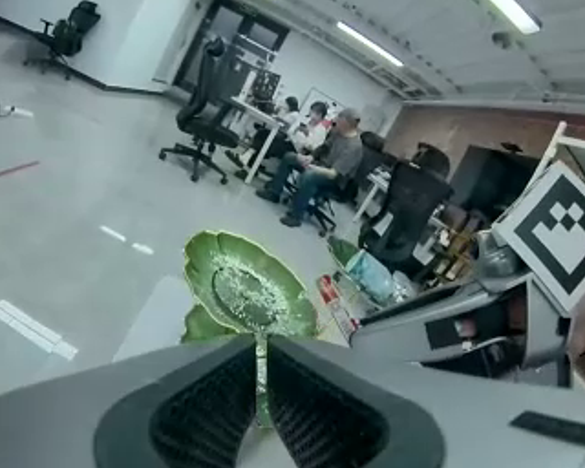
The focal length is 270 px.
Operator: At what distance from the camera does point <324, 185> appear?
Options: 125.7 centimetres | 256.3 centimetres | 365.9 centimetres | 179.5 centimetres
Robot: 256.3 centimetres
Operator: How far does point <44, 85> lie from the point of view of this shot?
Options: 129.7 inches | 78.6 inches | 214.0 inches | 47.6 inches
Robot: 78.6 inches
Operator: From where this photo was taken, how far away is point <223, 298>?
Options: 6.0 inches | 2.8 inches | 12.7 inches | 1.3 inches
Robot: 12.7 inches
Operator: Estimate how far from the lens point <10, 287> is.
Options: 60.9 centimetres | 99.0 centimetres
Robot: 60.9 centimetres
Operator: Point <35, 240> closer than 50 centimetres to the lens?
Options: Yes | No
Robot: No
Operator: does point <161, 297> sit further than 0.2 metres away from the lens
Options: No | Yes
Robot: Yes
